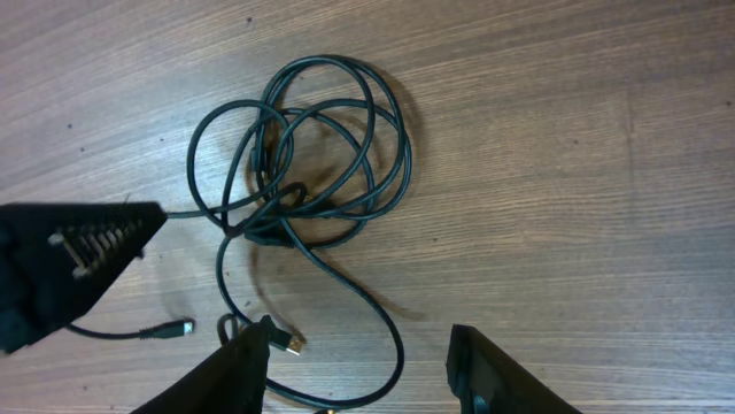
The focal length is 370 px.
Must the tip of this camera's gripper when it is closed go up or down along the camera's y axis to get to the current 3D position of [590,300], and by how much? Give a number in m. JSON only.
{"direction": "down", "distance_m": 0.034}

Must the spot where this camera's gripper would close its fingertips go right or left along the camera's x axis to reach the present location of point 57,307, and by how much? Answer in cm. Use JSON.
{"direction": "left", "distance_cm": 15.0}

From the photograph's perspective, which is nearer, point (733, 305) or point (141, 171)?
point (733, 305)

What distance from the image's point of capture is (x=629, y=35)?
25.2 centimetres

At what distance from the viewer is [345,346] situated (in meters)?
0.323

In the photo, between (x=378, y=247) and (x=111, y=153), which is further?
(x=111, y=153)

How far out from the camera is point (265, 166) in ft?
1.083

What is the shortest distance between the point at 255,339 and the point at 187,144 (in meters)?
0.315

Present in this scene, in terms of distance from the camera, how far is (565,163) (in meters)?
0.268

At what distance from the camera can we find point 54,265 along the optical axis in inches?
7.35

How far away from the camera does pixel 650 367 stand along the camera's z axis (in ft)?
0.863

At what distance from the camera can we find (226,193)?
1.108 ft

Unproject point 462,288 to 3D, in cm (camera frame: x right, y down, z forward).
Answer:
(7.8, 6.5, 29.4)

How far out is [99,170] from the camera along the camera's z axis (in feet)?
1.252

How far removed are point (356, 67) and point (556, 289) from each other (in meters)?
0.231

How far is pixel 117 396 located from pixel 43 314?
288mm

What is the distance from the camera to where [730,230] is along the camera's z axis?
0.804 feet

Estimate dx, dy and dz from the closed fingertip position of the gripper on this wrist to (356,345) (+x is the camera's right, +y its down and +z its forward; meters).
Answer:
(-0.006, 0.085, 0.226)

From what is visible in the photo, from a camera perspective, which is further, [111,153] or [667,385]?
[111,153]

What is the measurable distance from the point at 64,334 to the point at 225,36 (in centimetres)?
36.9

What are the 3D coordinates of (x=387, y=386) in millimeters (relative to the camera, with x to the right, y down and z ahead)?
(20, 153, 314)

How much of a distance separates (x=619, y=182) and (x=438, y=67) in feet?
0.508

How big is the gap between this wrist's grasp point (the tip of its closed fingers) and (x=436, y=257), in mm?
211

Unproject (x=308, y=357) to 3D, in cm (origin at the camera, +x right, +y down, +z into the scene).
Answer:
(-5.0, 13.5, 33.3)

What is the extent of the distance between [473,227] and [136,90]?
343 millimetres
